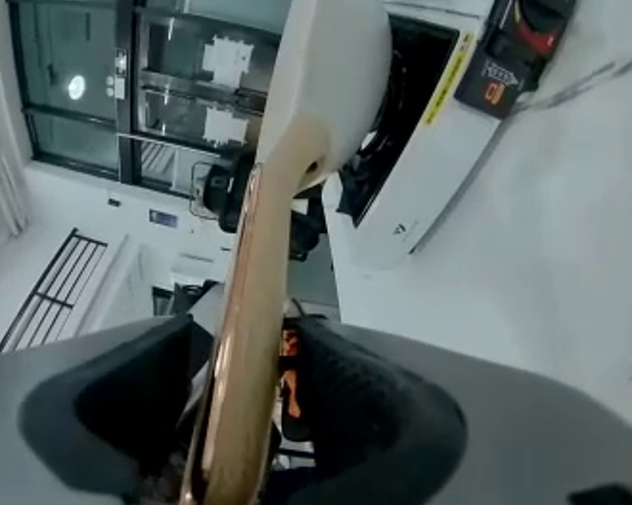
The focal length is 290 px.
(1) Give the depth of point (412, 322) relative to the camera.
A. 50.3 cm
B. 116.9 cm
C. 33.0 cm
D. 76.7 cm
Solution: C.
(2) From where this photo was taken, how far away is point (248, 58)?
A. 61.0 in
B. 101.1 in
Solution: B.
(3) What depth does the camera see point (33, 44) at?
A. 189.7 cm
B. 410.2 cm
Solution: A.
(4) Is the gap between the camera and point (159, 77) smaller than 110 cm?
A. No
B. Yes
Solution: A.
